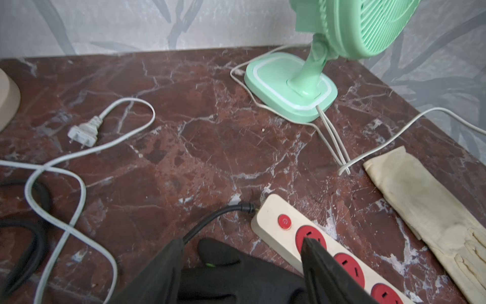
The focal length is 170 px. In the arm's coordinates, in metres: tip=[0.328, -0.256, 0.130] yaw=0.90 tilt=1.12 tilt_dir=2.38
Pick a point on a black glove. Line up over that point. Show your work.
Black glove: at (237, 278)
Where the gripper would land: (223, 266)
Offset right in the image ≈ 0.014 m
Offset up in the image ≈ -0.009 m
Image right, in the arm's axes = (cos(yaw), sin(yaw)) = (cos(0.90), sin(0.90)) = (0.622, 0.783)
Image up, in the arm's axes = (-sin(yaw), cos(yaw)) = (-0.783, 0.622)
Move = offset right · image right + offset up · image up = 0.014 · (0.622, 0.783) + (-0.009) · (-0.783, 0.622) = (0.016, 0.005) m
Target = tip + move = (0.328, -0.256) + (0.016, 0.005) = (0.344, -0.251) m
Distance to move = √(0.016² + 0.005²) = 0.017 m
Lined up to begin with (within 0.02 m)? 0.017 < 0.02, so yes
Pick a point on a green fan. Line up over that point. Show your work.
Green fan: at (357, 27)
Where the gripper would land: (223, 266)
Offset right in the image ≈ 0.127 m
Offset up in the image ≈ 0.211 m
Image right, in the arm's axes = (cos(yaw), sin(yaw)) = (cos(0.90), sin(0.90)) = (0.622, 0.783)
Image up, in the arm's axes = (-sin(yaw), cos(yaw)) = (-0.783, 0.622)
Move = offset right · image right + offset up · image up = 0.127 · (0.622, 0.783) + 0.211 · (-0.783, 0.622) = (-0.086, 0.231) m
Target = tip + move = (0.328, -0.256) + (-0.086, 0.231) = (0.242, -0.025) m
Distance to move = √((-0.086)² + 0.231²) = 0.246 m
Lined up to begin with (within 0.02 m)? 0.246 ≥ 0.02, so no
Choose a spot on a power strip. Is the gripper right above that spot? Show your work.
Power strip: at (281, 225)
Where the gripper would land: (223, 266)
Offset right in the image ≈ 0.063 m
Offset up in the image ≈ 0.038 m
Image right, in the arm's axes = (cos(yaw), sin(yaw)) = (cos(0.90), sin(0.90)) = (0.622, 0.783)
Image up, in the arm's axes = (-sin(yaw), cos(yaw)) = (-0.783, 0.622)
Move = offset right · image right + offset up · image up = 0.063 · (0.622, 0.783) + 0.038 · (-0.783, 0.622) = (0.009, 0.073) m
Target = tip + move = (0.328, -0.256) + (0.009, 0.073) = (0.337, -0.183) m
Distance to move = √(0.009² + 0.073²) = 0.074 m
Lined up (within 0.02 m)? 0.074 ≥ 0.02, so no
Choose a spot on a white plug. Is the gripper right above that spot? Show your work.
White plug: at (81, 133)
Where the gripper would land: (223, 266)
Offset right in the image ≈ -0.197 m
Offset up in the image ≈ 0.137 m
Image right, in the arm's axes = (cos(yaw), sin(yaw)) = (cos(0.90), sin(0.90)) = (0.622, 0.783)
Image up, in the arm's axes = (-sin(yaw), cos(yaw)) = (-0.783, 0.622)
Move = offset right · image right + offset up · image up = -0.197 · (0.622, 0.783) + 0.137 · (-0.783, 0.622) = (-0.230, -0.069) m
Target = tip + move = (0.328, -0.256) + (-0.230, -0.069) = (0.098, -0.325) m
Distance to move = √((-0.230)² + (-0.069)²) = 0.240 m
Lined up (within 0.02 m)? 0.240 ≥ 0.02, so no
